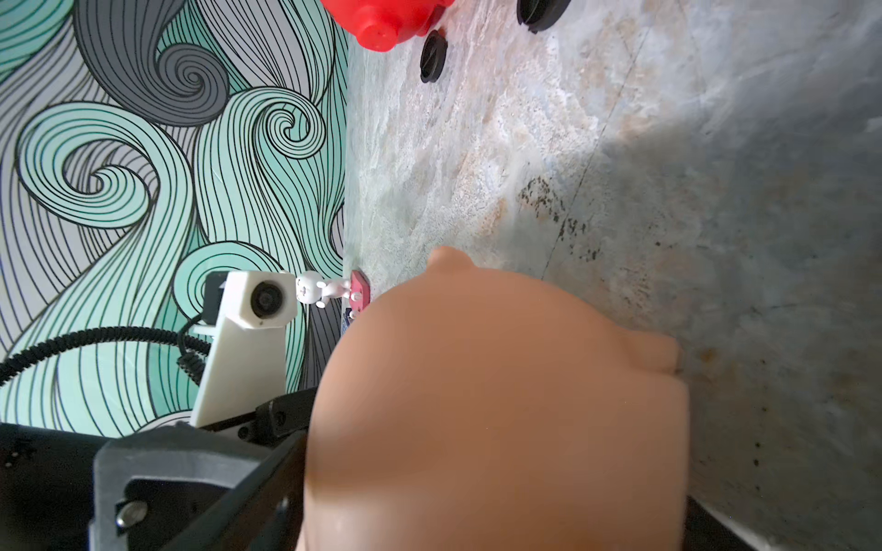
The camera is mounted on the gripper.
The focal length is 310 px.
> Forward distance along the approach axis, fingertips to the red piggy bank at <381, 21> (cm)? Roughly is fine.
21 cm
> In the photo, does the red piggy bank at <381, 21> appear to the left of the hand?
yep
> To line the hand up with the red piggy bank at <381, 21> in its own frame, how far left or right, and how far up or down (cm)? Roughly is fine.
left by 5 cm, up by 14 cm
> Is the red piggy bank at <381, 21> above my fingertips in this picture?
yep
